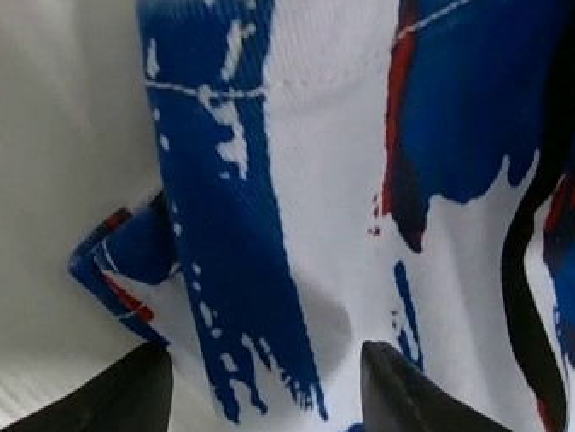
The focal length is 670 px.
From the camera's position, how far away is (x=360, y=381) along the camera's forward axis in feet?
0.493

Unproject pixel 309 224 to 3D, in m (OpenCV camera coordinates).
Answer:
(0.004, 0.002, 0.135)

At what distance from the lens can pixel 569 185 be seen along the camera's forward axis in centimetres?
14.8

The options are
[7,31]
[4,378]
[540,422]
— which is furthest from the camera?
[540,422]

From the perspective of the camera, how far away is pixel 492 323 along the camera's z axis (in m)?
0.156

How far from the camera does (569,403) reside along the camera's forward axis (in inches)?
6.58

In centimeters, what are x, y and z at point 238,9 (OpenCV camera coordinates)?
(-0.8, -3.4, 11.6)

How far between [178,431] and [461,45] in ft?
0.351

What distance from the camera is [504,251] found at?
0.152m

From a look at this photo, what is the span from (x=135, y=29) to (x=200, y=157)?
0.025 metres

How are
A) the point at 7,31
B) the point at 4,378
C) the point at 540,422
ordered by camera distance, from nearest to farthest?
the point at 7,31, the point at 4,378, the point at 540,422

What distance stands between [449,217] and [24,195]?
3.42 inches

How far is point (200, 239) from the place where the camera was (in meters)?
0.128

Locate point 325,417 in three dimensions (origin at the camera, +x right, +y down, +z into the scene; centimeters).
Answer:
(0.9, 4.7, 15.1)

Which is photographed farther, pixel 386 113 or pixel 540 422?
pixel 540 422

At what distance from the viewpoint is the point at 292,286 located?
13.8 cm

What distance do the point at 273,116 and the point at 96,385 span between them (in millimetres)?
56

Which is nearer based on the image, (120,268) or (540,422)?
(120,268)

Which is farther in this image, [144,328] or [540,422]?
[540,422]

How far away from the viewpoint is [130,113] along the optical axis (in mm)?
125

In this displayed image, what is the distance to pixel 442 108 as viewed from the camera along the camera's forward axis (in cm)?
13.8

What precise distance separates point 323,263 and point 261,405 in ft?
0.114
